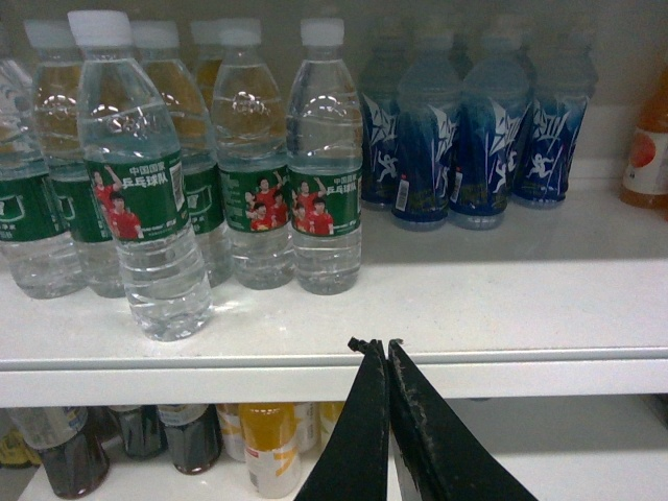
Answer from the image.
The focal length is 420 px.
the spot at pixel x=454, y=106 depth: 43.7cm
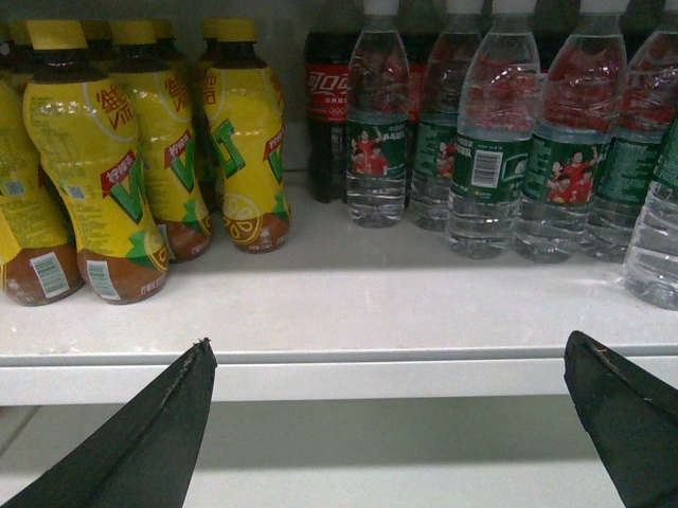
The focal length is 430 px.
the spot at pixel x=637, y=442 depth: 8.0cm
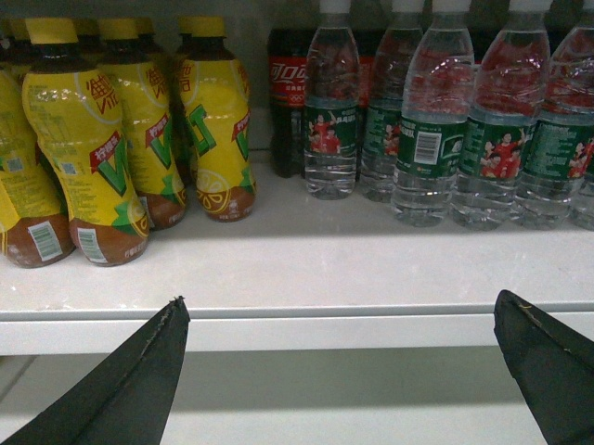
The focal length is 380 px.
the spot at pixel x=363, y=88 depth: 42.1cm
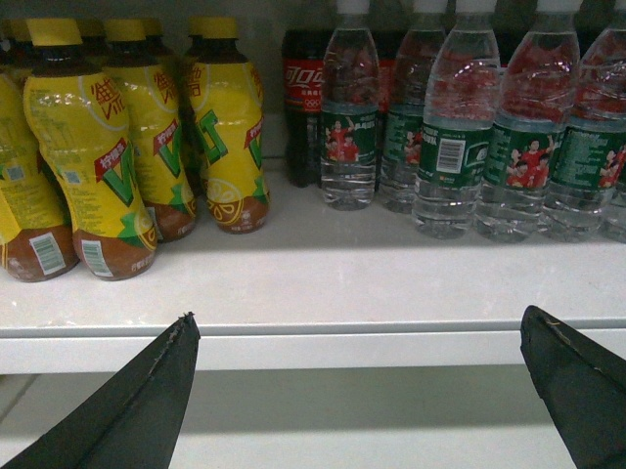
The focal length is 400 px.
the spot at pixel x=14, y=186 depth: 30.2cm
